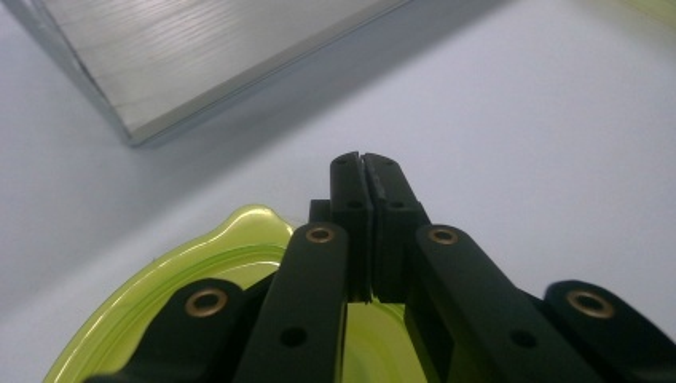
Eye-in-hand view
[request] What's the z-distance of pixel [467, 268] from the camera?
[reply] 0.067 metres
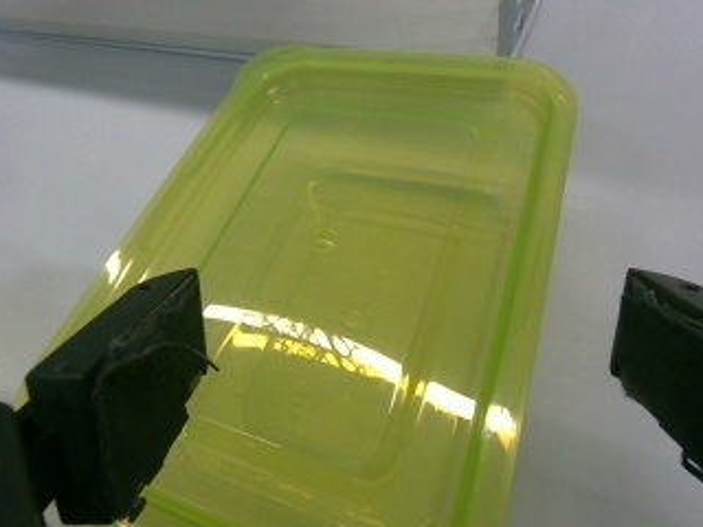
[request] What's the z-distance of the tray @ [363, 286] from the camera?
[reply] 0.175 metres
